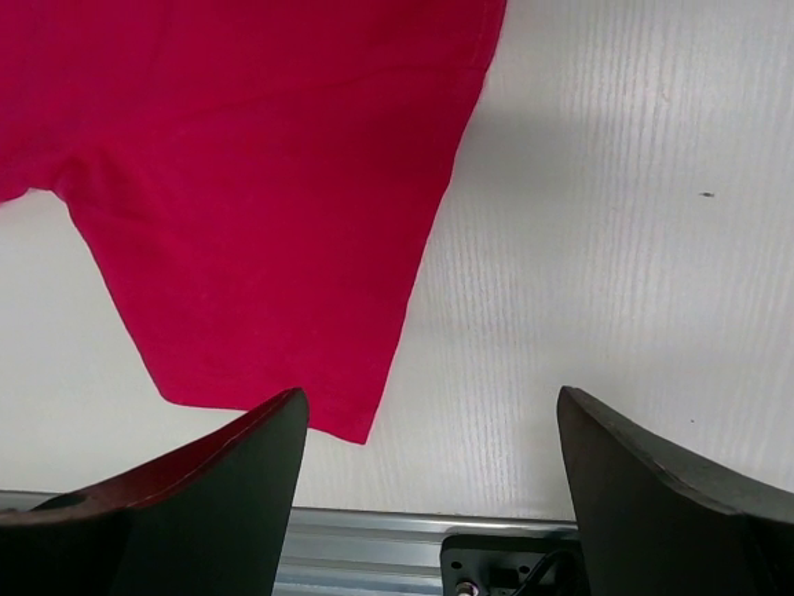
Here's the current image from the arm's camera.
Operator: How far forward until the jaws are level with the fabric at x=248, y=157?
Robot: 13.1 cm.
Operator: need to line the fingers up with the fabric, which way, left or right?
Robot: Left.
